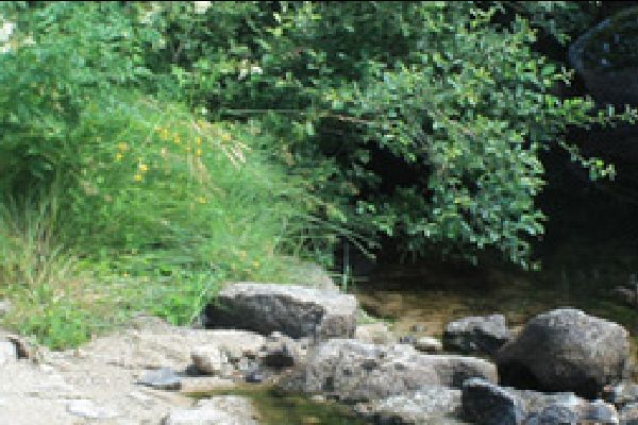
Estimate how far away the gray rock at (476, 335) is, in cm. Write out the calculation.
Edge pixels: (441, 340), (512, 332)
True size ≈ 27.6 cm
Apparent size = √((512 − 441)² + (340 − 332)²) = 71 px
Focal length ≈ 1550 px
Distance = focal length × true size ÷ apparent size = 1550 × 27.6 ÷ 71 = 602.5 cm
